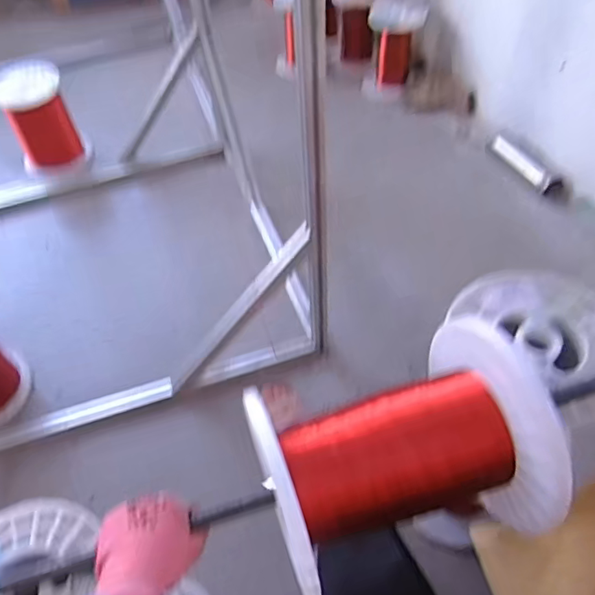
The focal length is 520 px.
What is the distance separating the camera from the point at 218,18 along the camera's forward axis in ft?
7.415

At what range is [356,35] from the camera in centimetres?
177.5

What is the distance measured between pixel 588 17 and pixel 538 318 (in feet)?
3.192

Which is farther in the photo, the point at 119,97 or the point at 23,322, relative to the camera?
the point at 119,97

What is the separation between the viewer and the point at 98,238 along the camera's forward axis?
1.387m

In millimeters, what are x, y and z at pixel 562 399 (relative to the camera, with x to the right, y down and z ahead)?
(274, 108, 538)

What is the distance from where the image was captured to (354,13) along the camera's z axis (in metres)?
1.769

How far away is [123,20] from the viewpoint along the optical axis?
2.471 m

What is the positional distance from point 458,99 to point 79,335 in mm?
1276

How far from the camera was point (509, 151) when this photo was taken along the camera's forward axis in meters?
1.429

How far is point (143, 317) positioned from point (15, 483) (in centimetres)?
45.0

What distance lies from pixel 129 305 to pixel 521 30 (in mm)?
1210

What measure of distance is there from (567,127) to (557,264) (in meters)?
0.345

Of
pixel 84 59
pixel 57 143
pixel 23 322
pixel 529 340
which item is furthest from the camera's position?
pixel 84 59

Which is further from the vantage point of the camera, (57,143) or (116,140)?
(116,140)

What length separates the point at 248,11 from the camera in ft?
7.202

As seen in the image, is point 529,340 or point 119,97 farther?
point 119,97

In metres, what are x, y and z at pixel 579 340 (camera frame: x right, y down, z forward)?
(0.311, 0.051, 0.581)

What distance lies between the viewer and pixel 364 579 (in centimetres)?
53.5

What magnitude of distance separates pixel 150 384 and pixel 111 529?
2.167ft

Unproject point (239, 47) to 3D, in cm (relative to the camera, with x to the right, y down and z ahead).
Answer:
(-24.4, -101.7, 227.4)

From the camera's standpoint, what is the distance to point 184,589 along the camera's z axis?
2.562 ft

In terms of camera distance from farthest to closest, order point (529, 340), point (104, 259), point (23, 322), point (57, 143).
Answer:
1. point (57, 143)
2. point (104, 259)
3. point (23, 322)
4. point (529, 340)
